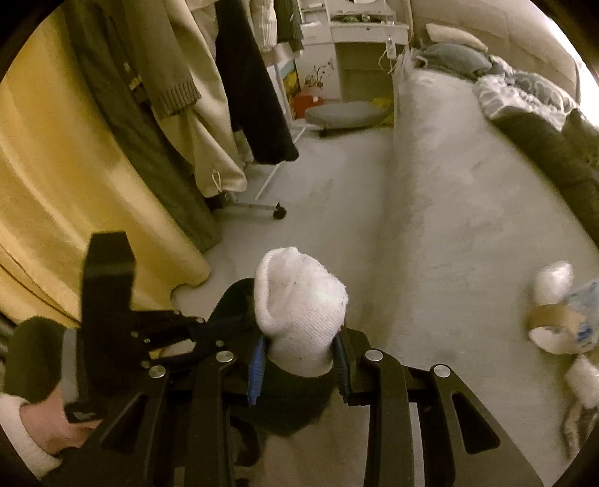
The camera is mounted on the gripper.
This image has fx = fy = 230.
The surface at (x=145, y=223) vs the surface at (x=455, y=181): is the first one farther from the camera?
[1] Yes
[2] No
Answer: 1
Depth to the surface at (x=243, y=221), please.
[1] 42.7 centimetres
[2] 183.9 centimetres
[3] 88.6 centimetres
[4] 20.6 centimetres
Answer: 3
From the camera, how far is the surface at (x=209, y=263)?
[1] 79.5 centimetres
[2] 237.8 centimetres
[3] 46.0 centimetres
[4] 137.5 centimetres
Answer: 1
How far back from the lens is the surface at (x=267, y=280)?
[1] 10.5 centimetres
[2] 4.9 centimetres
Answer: 1
